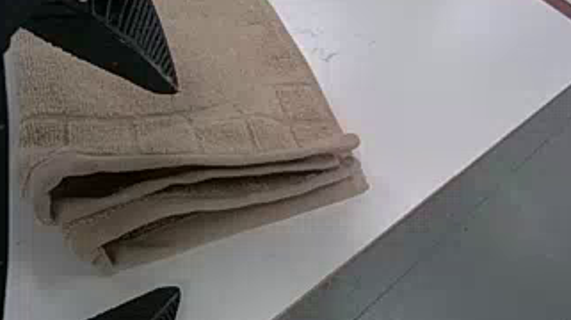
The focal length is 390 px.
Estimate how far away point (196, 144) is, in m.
0.23
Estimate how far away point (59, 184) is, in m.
0.19
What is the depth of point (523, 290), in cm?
123.3
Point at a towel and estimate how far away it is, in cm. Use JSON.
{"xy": [157, 173], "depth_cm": 20.4}
